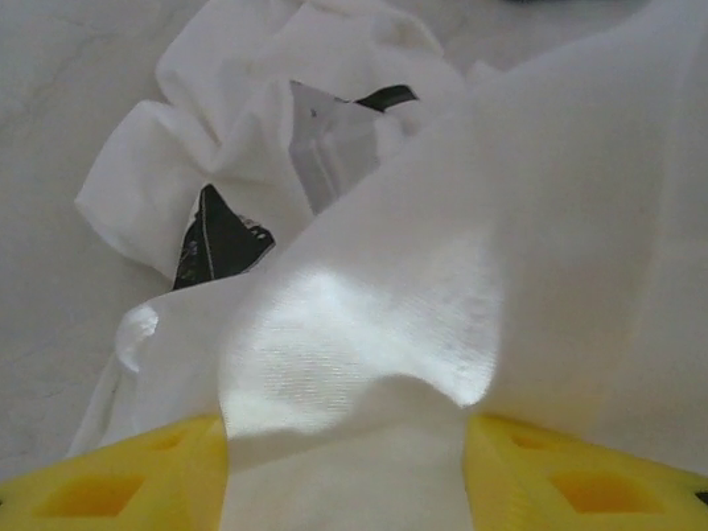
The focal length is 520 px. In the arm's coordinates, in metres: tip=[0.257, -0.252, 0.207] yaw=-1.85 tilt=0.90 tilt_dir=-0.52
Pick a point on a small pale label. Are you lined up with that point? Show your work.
Small pale label: at (322, 147)
Where the gripper would land, going straight down: (339, 444)
Error right in the image ≈ 0.023 m, ignoring height (the point only appears left of the landing spot because of the viewpoint)
Error up in the image ≈ 0.139 m
Image right, in the arm's axes = (cos(yaw), sin(yaw)) = (cos(-1.85), sin(-1.85)) = (-0.276, -0.961)
Image up, in the arm's axes = (-sin(yaw), cos(yaw)) = (0.961, -0.276)
Move = error right * image right + error up * image up = 0.023 * (-0.276, -0.961) + 0.139 * (0.961, -0.276) = (0.127, -0.060) m
Target = tip + move = (0.257, -0.252) + (0.127, -0.060) = (0.384, -0.312) m
Length of the move = sqrt(0.127^2 + (-0.060)^2) = 0.140 m
Lined up (within 0.02 m)? 0.140 >= 0.02, so no
